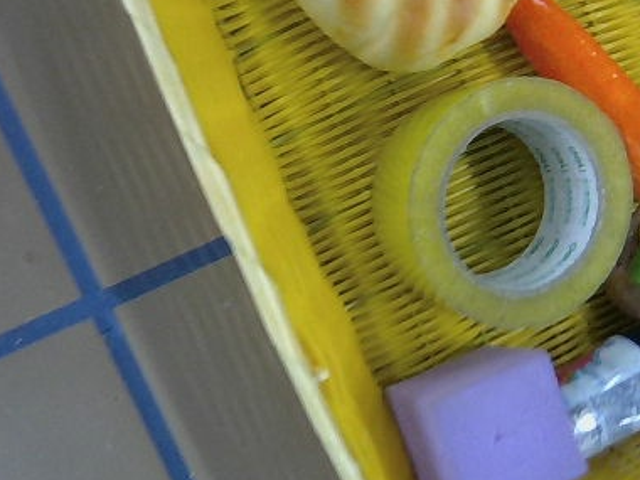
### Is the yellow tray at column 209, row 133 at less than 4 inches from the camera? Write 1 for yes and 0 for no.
0

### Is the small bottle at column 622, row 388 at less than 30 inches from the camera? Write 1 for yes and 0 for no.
1

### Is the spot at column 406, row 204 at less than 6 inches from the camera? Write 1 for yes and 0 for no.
0

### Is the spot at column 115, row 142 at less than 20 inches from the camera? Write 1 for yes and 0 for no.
1

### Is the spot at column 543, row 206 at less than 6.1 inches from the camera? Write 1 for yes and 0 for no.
0

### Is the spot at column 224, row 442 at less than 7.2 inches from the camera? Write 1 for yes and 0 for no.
0

